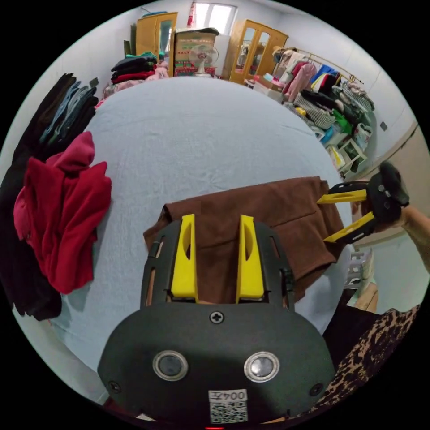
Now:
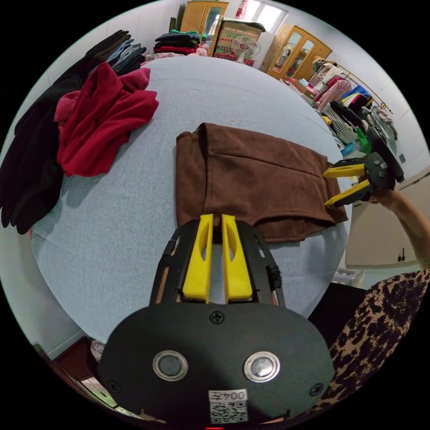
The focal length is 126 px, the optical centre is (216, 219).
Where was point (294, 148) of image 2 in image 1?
[283, 190]
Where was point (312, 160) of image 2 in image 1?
[305, 193]
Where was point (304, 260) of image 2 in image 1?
[307, 309]
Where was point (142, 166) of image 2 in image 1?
[121, 272]
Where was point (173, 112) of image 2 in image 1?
[132, 183]
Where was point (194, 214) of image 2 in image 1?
hidden
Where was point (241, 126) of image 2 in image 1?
[214, 179]
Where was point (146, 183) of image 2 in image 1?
[133, 292]
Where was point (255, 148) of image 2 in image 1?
[237, 218]
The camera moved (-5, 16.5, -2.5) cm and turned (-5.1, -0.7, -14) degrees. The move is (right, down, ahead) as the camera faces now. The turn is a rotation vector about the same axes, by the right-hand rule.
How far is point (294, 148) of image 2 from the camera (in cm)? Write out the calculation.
In image 1: (283, 190)
Lens distortion: too large to triangulate
Depth by eye ≈ 30.6 cm
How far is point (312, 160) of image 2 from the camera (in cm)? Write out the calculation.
In image 1: (305, 193)
Lens distortion: too large to triangulate
Depth by eye ≈ 32.3 cm
